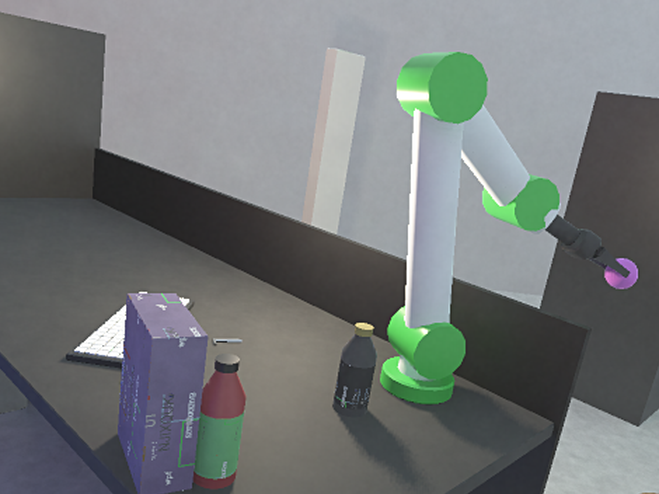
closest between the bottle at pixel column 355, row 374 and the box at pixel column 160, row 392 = box
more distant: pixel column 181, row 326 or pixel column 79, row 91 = pixel column 79, row 91
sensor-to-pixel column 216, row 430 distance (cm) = 74
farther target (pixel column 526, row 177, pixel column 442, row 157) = pixel column 526, row 177
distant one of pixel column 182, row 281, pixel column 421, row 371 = pixel column 182, row 281
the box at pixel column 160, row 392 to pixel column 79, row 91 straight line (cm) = 181
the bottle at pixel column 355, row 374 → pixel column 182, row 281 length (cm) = 72
